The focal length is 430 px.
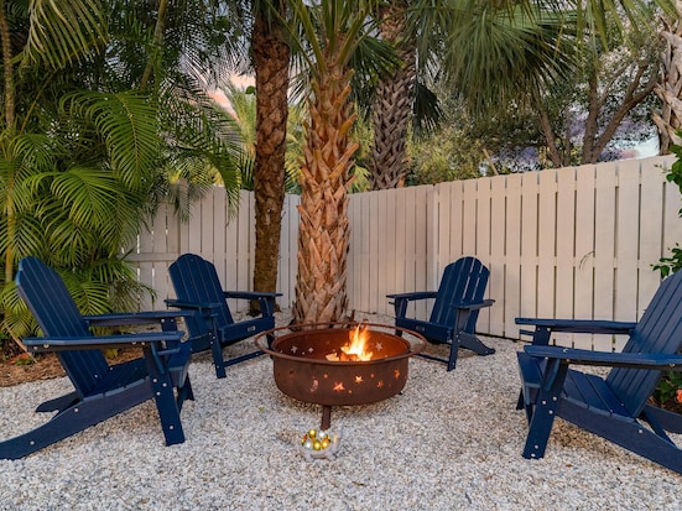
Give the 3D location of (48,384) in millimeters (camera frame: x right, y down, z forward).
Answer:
(-2085, 920, 3118)

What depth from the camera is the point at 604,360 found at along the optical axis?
1767 millimetres

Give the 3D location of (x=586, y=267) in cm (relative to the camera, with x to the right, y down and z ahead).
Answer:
(218, 11, 379)

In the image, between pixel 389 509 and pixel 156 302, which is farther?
pixel 156 302

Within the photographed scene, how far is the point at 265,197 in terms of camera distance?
16.8ft

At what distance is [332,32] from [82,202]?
92.4 inches

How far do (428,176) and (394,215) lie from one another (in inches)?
378

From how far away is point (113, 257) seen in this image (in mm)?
3686

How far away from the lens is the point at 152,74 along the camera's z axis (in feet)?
12.4

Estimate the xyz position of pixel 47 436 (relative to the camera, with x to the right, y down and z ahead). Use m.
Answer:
(-1.36, 0.84, 2.02)

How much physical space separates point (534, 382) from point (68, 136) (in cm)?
378

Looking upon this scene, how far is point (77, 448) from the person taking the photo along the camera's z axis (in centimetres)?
214

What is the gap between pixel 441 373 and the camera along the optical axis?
3.39 m

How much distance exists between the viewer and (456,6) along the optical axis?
506cm

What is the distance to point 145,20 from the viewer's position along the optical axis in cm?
436

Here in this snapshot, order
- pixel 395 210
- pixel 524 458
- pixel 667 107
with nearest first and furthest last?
1. pixel 524 458
2. pixel 667 107
3. pixel 395 210

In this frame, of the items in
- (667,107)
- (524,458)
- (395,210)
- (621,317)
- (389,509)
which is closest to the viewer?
(389,509)

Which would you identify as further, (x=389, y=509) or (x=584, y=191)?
(x=584, y=191)

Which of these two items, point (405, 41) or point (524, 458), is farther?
point (405, 41)

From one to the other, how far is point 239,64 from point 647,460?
226 inches

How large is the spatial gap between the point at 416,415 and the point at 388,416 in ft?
0.57

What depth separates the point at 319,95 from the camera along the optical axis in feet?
12.3

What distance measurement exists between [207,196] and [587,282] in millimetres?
4277
